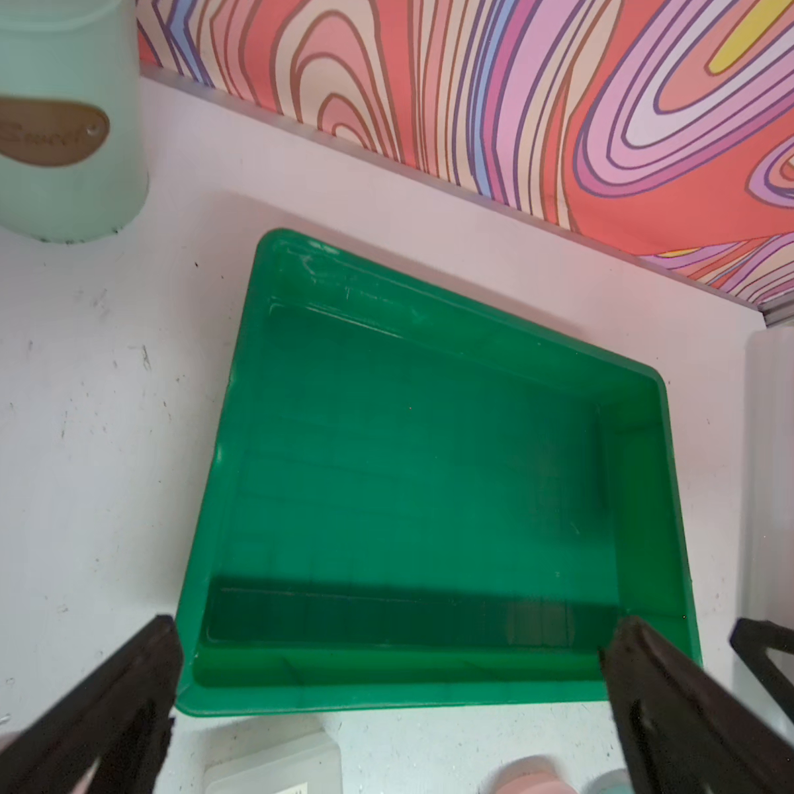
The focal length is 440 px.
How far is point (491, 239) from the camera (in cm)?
45.1
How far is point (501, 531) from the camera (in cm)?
35.5
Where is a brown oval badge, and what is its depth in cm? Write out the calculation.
Location: (53, 133)
Endpoints: (28, 163), (32, 98)
Size in the image = √((32 − 28)² + (163 − 98)²) = 65 px
Real size ≈ 3.2 cm
Distance = focal length × real size / size in the image = 440 × 3.2 / 65 = 21.7 cm
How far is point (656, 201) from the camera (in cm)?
51.0
